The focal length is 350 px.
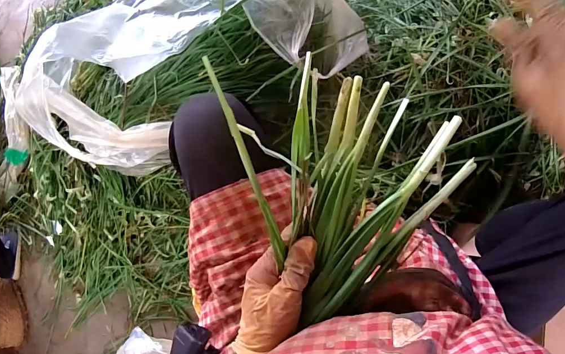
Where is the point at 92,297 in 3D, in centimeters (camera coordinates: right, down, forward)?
(-53.4, 31.3, 81.7)

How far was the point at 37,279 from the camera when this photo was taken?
2.904ft

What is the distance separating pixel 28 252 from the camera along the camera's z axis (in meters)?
0.89

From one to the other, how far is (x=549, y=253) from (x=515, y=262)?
53mm

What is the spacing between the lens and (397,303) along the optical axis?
1.000 ft

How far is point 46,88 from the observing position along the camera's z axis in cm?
50.8

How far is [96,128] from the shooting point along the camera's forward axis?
0.53 m

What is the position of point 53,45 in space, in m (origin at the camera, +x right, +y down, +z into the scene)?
(-0.383, -0.227, 0.456)

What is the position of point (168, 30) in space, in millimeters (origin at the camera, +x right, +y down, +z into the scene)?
(-221, -282, 600)

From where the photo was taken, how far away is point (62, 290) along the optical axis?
85.2cm

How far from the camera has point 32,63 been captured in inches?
17.32

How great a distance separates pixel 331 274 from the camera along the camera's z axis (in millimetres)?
287

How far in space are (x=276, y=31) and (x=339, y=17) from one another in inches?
4.46

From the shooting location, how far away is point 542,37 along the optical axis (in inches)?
5.89

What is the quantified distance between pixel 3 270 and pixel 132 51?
0.94 meters
